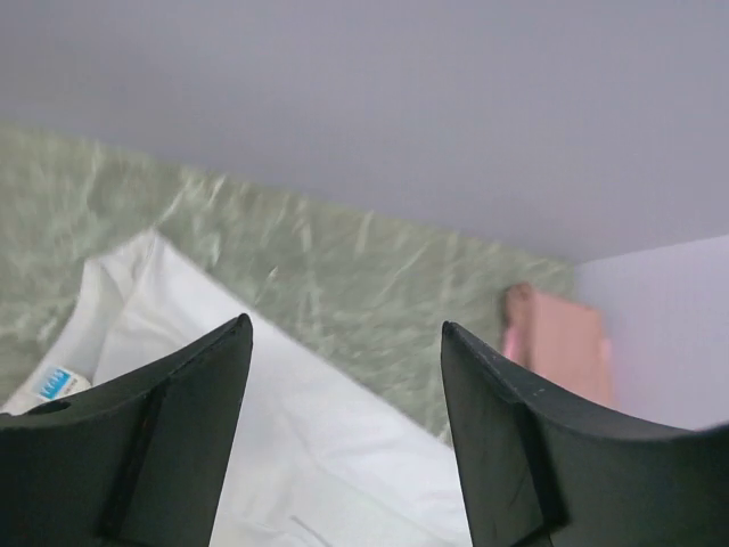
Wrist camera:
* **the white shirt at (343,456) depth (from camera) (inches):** 18.0
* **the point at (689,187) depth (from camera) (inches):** 19.9
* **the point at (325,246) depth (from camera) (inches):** 19.2
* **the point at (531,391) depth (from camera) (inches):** 3.4
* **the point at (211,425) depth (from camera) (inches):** 4.4
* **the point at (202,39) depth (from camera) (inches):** 10.5
